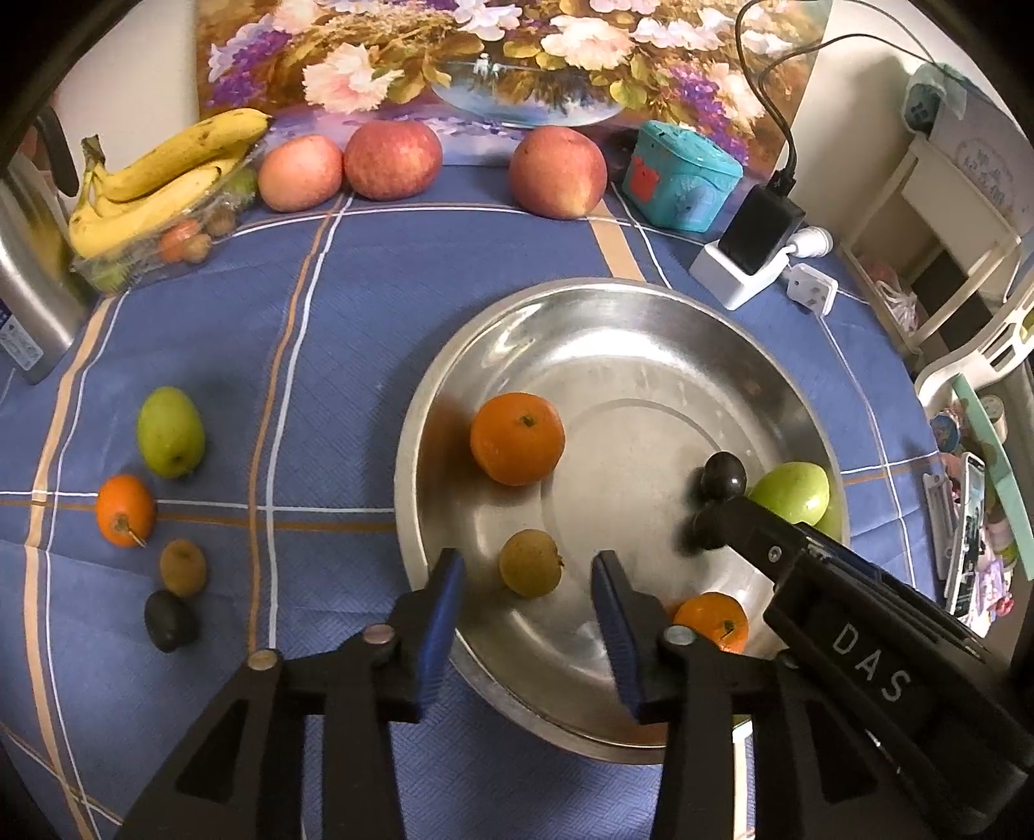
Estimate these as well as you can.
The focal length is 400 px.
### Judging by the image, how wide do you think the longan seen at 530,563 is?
~2.4 cm.

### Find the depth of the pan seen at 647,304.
~20.5 cm.

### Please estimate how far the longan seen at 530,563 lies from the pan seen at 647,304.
~15.4 cm.

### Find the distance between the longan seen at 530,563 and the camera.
~14.6 cm.

